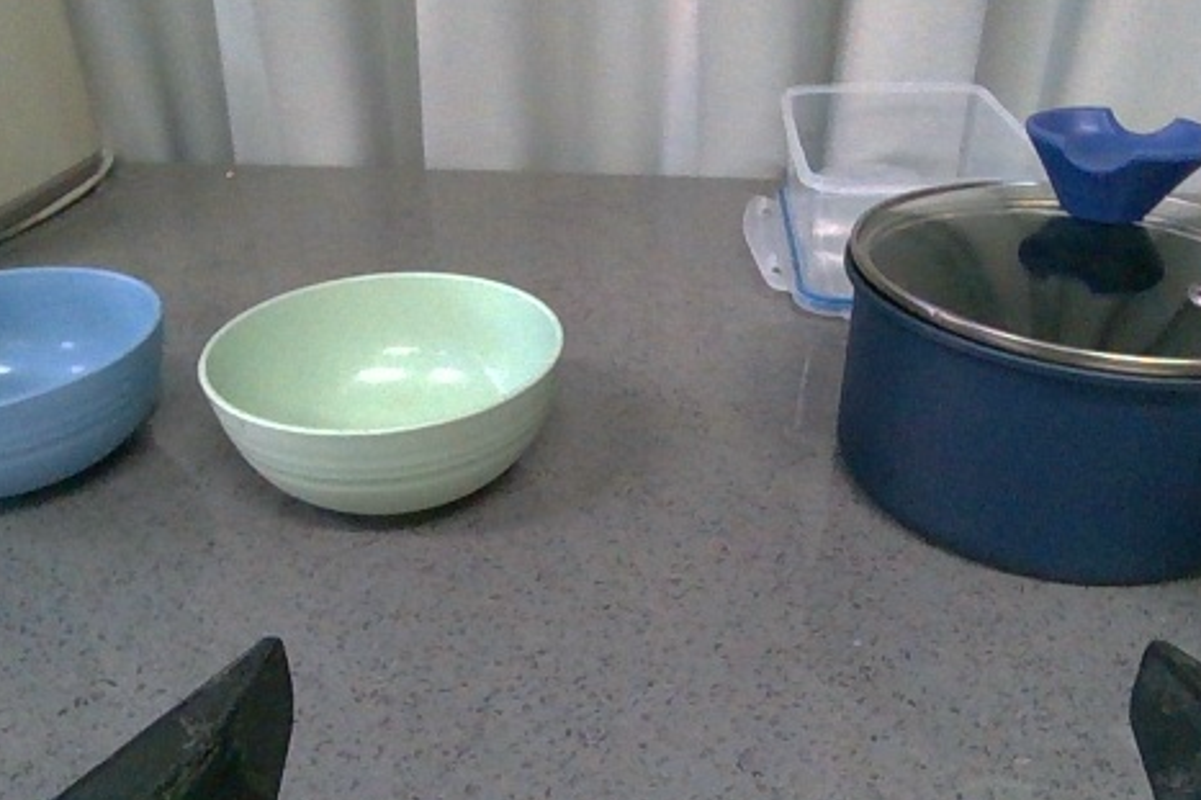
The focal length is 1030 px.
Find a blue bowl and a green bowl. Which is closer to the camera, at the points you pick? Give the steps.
Blue bowl: at (21, 400), depth ≈ 35.2 cm
Green bowl: at (376, 392), depth ≈ 44.4 cm
Compare the depths: 35.2 < 44.4
Closer: blue bowl
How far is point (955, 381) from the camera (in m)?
0.337
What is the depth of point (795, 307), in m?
0.560
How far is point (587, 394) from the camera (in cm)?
47.6
